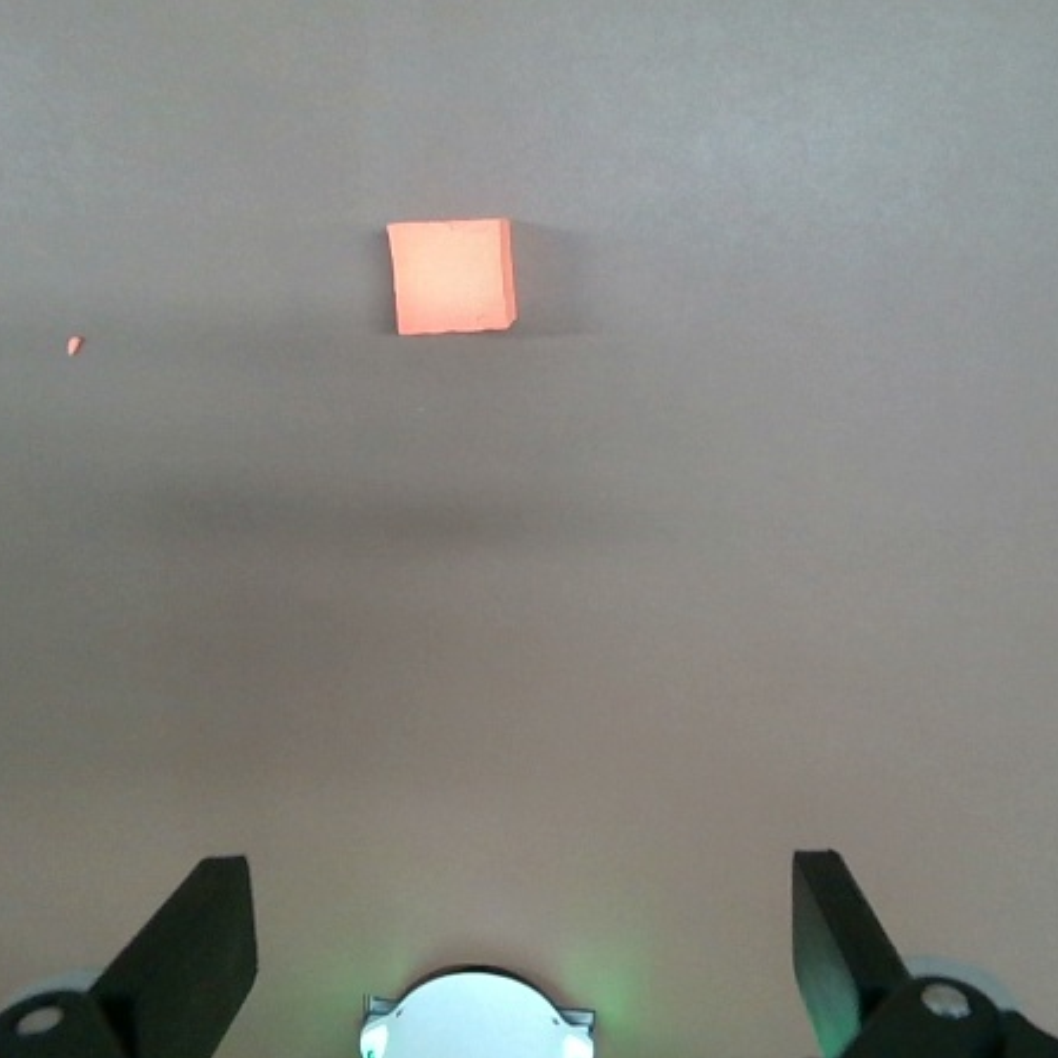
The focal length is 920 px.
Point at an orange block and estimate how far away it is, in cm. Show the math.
Location: (454, 269)
Edge pixels: (395, 280), (511, 273)
Apparent size = sqrt((511 - 395)**2 + (280 - 273)**2) = 116 px
True size ~ 6.2 cm
Depth = focal length * true size / apparent size = 920 * 6.2 / 116 = 49.2 cm
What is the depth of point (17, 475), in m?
0.598
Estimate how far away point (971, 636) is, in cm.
62.5
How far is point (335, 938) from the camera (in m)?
0.713
